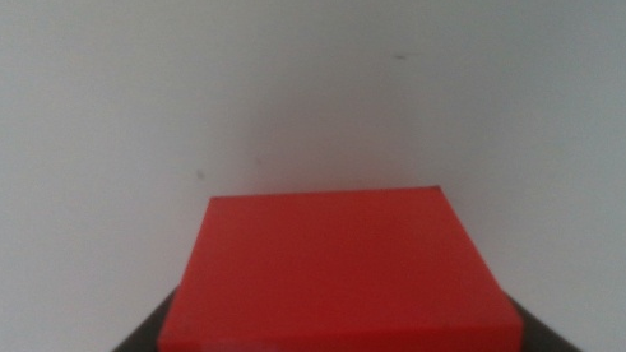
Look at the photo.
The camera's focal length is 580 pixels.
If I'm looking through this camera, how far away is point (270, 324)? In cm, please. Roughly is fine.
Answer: It's 8 cm away.
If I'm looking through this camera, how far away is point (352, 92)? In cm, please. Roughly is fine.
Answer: It's about 13 cm away.
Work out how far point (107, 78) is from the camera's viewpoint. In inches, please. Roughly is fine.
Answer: Somewhere near 5 in.
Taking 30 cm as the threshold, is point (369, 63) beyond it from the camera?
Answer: no
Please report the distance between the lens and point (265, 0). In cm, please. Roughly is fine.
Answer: Estimated at 13 cm.
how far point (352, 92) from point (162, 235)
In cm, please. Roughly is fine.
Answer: Close to 6 cm.
